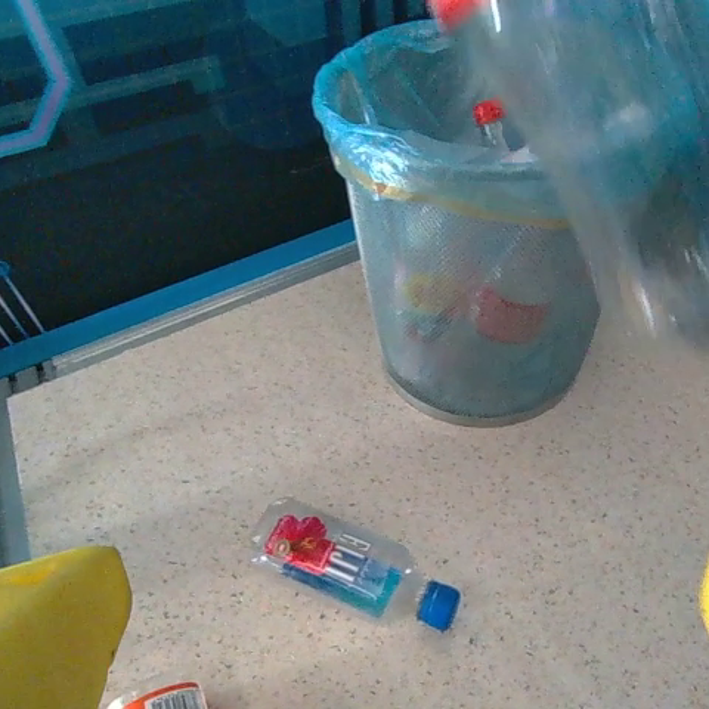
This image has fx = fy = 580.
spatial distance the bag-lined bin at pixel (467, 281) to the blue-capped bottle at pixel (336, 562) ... 22cm
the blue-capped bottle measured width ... 5cm
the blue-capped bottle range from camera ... 42cm
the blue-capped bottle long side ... 16cm
